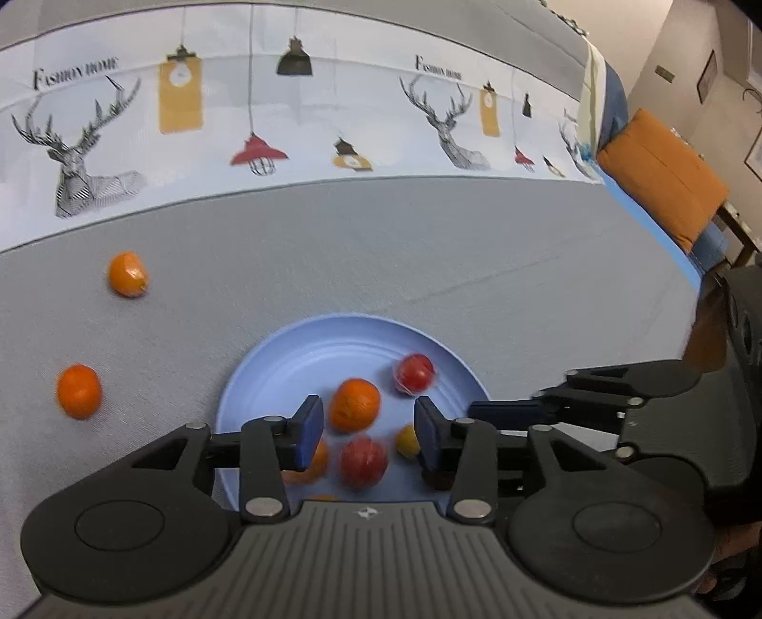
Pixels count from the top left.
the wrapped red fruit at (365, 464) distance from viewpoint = 20 cm
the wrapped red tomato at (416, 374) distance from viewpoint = 26 cm
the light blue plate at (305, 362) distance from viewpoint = 26 cm
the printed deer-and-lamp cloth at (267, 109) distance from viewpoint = 42 cm
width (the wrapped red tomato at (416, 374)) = 3 cm
